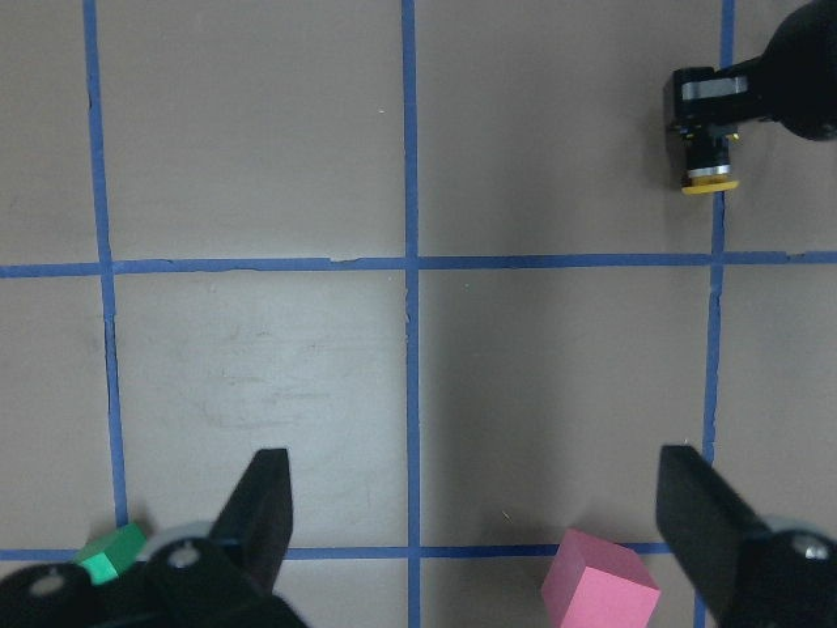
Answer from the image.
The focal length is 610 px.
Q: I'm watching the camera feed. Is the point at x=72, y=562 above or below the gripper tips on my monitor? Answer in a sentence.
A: In the shot, the point at x=72, y=562 is below the gripper tips.
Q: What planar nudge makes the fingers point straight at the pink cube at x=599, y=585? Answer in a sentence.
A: In its own frame, the gripper should go toward the pink cube at x=599, y=585 by 10.6 cm right and 21.3 cm down.
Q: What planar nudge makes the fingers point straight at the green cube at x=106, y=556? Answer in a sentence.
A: In its own frame, the gripper should go toward the green cube at x=106, y=556 by 25.4 cm left and 19.7 cm down.
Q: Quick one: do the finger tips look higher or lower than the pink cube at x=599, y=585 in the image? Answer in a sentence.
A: In the image, the finger tips appear higher than the pink cube at x=599, y=585.
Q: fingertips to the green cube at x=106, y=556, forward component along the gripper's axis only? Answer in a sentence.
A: The forward distance from the fingertips along the gripper's axis to the green cube at x=106, y=556 is 24.8 cm.
